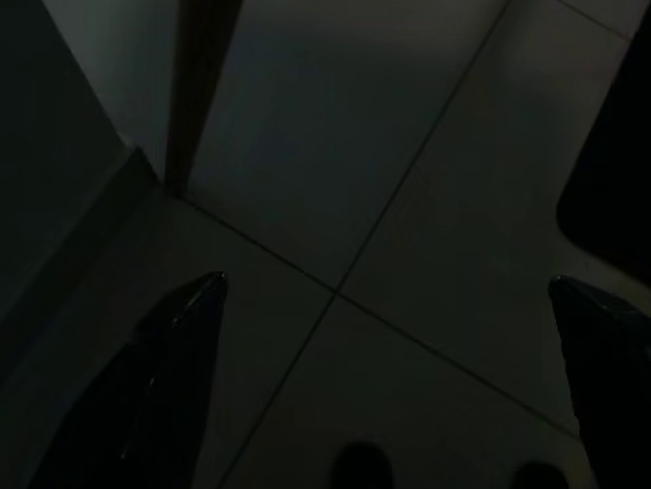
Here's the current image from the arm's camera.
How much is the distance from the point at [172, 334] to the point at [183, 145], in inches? 21.4in.
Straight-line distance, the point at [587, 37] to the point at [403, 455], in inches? 26.2in.
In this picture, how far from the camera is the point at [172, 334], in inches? 3.3in.
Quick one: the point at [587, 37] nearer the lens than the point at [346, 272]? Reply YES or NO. NO.
